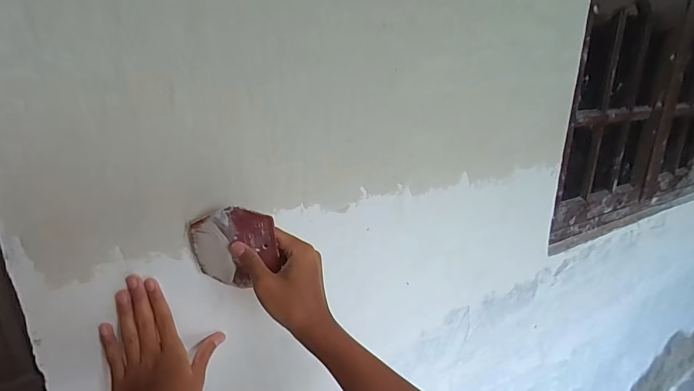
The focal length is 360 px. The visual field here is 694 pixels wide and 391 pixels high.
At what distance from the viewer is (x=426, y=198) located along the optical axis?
23.11 inches

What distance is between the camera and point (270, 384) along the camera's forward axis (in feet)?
1.76

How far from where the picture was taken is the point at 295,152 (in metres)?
0.45

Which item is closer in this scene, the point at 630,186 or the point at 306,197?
the point at 306,197

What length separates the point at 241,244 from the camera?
1.293 feet

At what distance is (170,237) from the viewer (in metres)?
0.40

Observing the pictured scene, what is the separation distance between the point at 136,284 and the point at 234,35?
286 mm

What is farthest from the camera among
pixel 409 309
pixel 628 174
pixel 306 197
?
pixel 628 174

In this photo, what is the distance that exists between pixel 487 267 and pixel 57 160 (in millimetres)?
698

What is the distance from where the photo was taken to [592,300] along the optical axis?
1.01 meters

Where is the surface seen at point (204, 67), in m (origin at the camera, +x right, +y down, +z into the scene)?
(-0.146, -0.131, 0.369)

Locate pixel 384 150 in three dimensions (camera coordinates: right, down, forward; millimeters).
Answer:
(55, -66, 528)

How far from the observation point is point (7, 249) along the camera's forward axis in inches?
13.02

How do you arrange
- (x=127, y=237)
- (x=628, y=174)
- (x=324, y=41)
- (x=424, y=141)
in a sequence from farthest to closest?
(x=628, y=174), (x=424, y=141), (x=324, y=41), (x=127, y=237)

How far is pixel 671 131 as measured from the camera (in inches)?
42.37

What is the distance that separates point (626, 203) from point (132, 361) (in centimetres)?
123.6

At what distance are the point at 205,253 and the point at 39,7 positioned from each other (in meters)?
0.26

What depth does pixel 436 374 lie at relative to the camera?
2.428ft

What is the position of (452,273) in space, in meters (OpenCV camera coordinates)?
(0.198, 0.145, 0.671)

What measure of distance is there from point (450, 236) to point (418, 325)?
174 millimetres

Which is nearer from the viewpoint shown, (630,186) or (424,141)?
(424,141)

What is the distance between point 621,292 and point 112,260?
1342 mm

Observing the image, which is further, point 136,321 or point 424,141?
point 424,141
